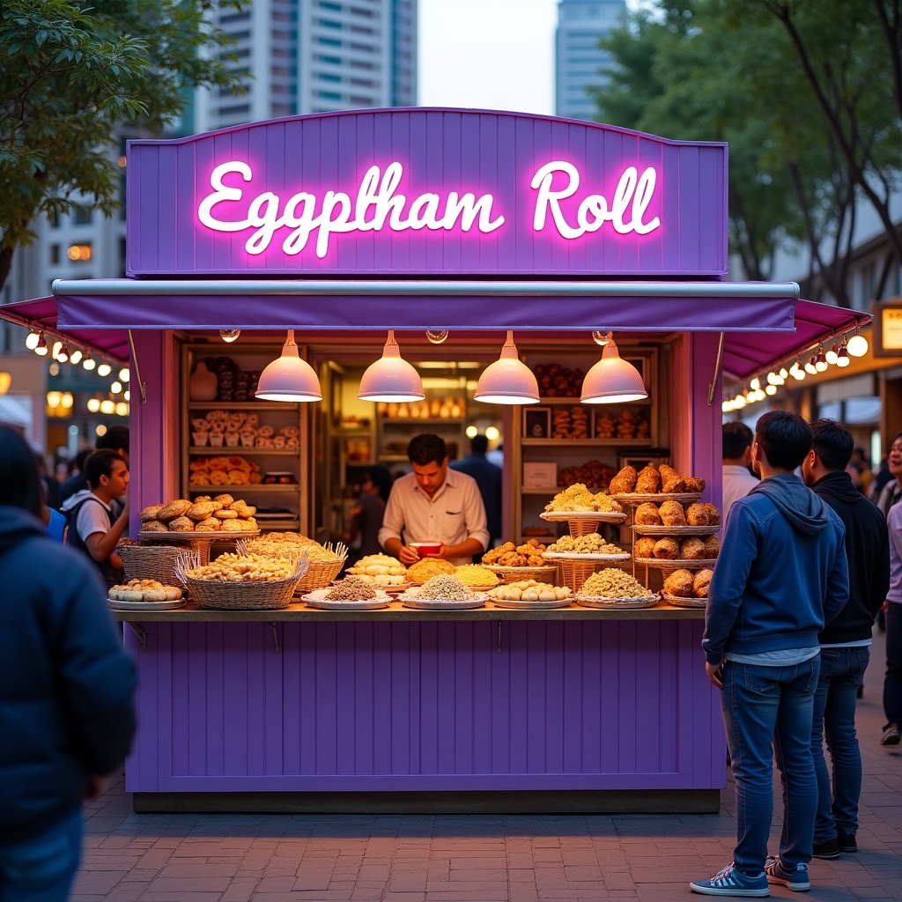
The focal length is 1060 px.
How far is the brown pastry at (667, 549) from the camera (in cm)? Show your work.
Edges: (652, 549), (680, 549)
Physical size ≈ 17.1 cm
Size in the image = 680 - 652 = 28 px
Distance from the camera = focal length * physical size / size in the image = 1060 * 17.1 / 28 = 647.4 cm
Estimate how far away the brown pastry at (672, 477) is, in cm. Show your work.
Edges: (667, 465), (667, 493)
Physical size ≈ 18.0 cm
Size in the image = 493 - 465 = 28 px
Distance from the camera = focal length * physical size / size in the image = 1060 * 18.0 / 28 = 681.4 cm
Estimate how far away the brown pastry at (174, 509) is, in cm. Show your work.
Edges: (156, 516), (191, 502)
Physical size ≈ 23.4 cm
Size in the image = sqrt((191 - 156)^2 + (516 - 502)^2) = 38 px
Distance from the camera = focal length * physical size / size in the image = 1060 * 23.4 / 38 = 652.7 cm
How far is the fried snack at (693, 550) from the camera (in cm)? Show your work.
Edges: (680, 548), (705, 548)
Physical size ≈ 15.9 cm
Size in the image = 705 - 680 = 25 px
Distance from the camera = focal length * physical size / size in the image = 1060 * 15.9 / 25 = 674.2 cm
